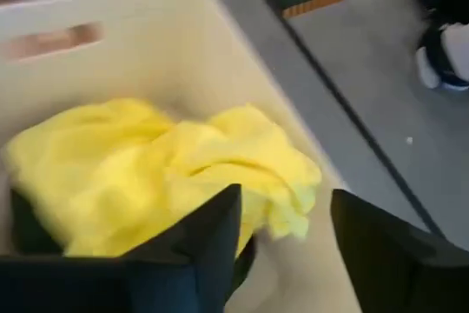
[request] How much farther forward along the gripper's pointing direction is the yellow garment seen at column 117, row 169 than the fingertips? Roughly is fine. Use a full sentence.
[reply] Projected onto the approach axis, the distance from the fingertips to the yellow garment seen at column 117, row 169 comes to 5 inches.
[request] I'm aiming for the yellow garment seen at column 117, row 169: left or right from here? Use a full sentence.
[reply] Relative to my fingers, the yellow garment seen at column 117, row 169 is on my left.
